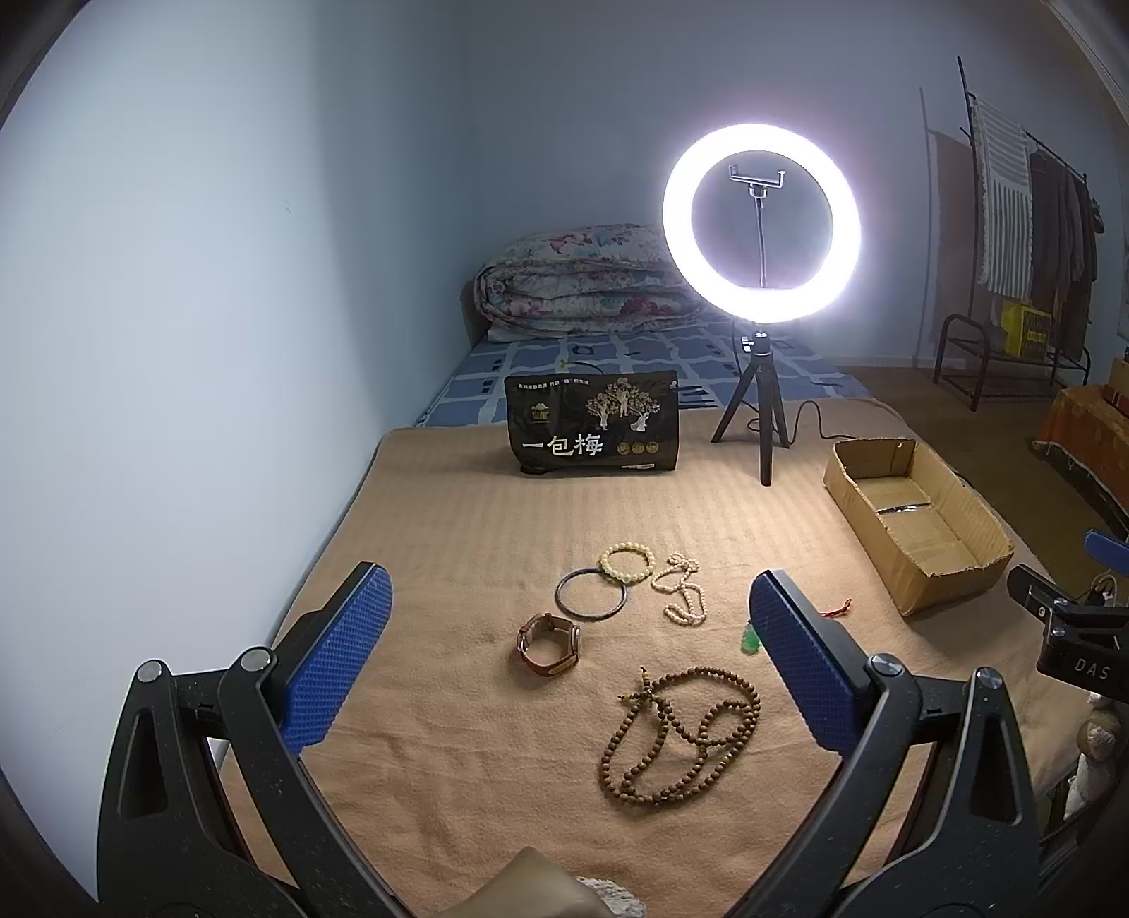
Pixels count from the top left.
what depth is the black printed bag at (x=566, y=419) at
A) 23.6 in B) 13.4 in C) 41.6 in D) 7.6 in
A
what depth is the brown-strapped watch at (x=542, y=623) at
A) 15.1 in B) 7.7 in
A
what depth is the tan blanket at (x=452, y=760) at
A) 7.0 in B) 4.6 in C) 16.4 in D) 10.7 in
D
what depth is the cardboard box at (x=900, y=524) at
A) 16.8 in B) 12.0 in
A
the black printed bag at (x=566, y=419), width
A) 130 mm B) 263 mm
A
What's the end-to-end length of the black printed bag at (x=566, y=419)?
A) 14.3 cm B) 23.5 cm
B
